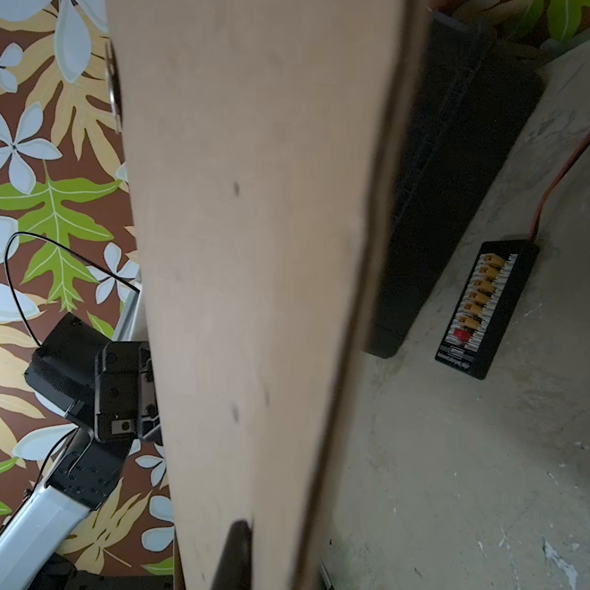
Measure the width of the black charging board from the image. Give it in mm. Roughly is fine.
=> about 59 mm
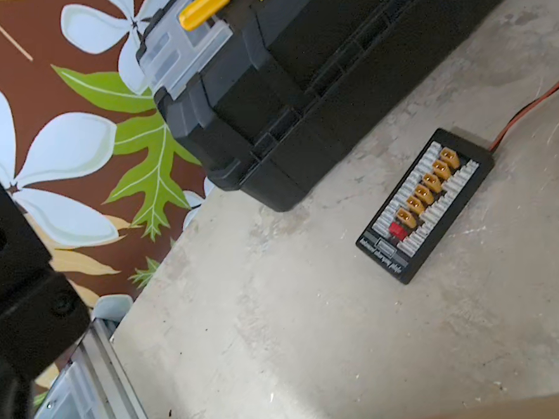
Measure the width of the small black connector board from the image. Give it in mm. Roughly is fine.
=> about 68 mm
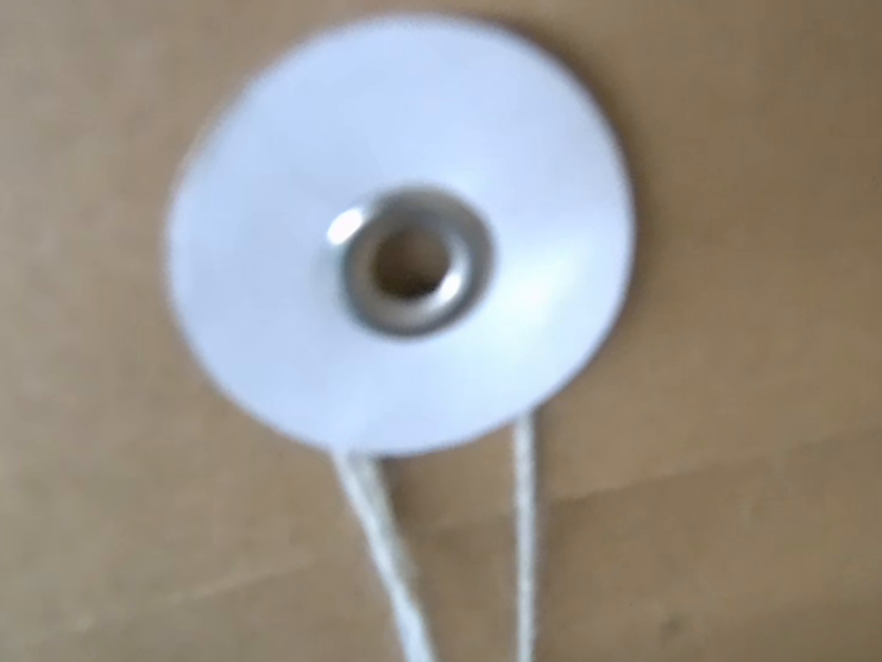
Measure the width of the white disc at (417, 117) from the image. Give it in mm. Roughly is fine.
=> about 30 mm
